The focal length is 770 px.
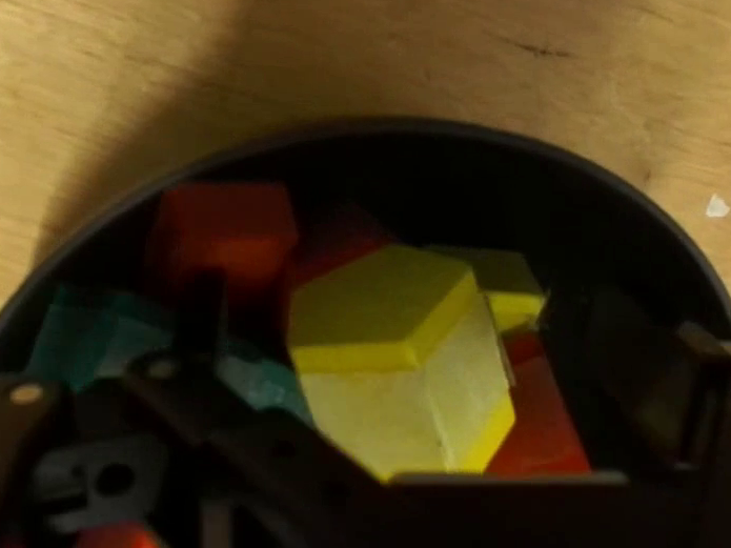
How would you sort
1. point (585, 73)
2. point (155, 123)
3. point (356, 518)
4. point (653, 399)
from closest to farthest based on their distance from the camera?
point (356, 518) → point (653, 399) → point (155, 123) → point (585, 73)

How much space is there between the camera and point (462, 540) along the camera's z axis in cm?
7.8

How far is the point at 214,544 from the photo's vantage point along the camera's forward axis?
9.9 cm

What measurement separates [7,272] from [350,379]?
0.101 metres

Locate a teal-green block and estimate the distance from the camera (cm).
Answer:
(90, 343), 14.9 cm

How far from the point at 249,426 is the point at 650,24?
0.161 m

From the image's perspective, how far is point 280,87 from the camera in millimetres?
188

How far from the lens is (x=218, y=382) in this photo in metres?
0.113

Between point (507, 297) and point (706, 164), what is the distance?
0.085 metres

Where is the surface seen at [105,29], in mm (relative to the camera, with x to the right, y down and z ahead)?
(-61, -57, 173)

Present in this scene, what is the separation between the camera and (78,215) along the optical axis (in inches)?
7.44

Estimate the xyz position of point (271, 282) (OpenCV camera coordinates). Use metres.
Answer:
(-0.021, 0.002, 0.170)

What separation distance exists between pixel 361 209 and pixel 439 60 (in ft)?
0.141

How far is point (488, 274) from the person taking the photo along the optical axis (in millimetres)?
184

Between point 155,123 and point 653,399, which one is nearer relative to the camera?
point 653,399

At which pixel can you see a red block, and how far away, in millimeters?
[227, 226], 164 millimeters

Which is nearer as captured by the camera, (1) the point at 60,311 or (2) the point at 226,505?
(2) the point at 226,505

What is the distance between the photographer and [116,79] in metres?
0.178

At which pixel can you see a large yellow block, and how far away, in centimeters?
[384,320], 15.1 centimeters

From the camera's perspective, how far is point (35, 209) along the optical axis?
0.609ft

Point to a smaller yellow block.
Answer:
[515,300]
